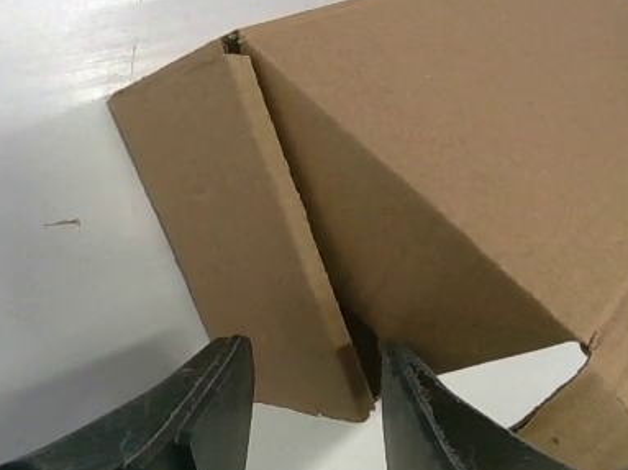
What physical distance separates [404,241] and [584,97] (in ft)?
0.242

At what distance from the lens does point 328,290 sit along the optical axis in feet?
0.464

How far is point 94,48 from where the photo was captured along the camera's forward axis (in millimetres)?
164

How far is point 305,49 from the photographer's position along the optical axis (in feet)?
0.439

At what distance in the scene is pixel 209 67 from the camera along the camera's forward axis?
0.130 metres

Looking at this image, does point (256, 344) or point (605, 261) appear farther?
point (256, 344)

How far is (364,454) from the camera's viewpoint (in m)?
0.225

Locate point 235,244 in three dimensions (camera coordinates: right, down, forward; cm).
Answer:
(-1.9, 0.2, 15.2)

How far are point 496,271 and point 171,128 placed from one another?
0.080m

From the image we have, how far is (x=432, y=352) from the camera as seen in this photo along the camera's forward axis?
5.27 inches

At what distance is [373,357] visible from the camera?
146 millimetres

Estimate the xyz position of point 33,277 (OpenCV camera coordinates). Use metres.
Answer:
(-0.065, 0.010, 0.150)

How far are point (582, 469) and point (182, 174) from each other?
10.5cm

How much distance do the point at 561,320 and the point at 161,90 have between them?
0.096 meters

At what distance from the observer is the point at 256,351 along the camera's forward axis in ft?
0.545

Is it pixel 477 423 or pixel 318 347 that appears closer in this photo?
pixel 477 423

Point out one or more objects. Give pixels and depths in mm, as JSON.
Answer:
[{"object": "paper box", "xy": [492, 158], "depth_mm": 131}]

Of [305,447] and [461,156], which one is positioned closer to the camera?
[461,156]
